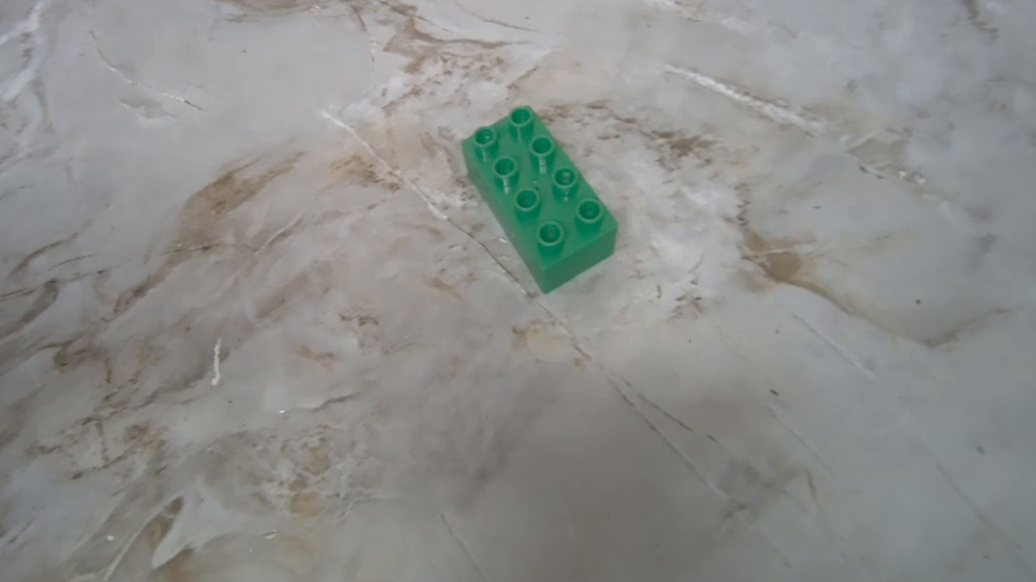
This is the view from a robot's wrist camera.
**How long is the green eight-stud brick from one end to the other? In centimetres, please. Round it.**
It's about 7 centimetres long.

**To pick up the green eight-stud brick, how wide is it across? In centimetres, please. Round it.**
About 3 centimetres, judging by the image.

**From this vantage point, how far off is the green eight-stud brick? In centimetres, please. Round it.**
It's 19 centimetres away.

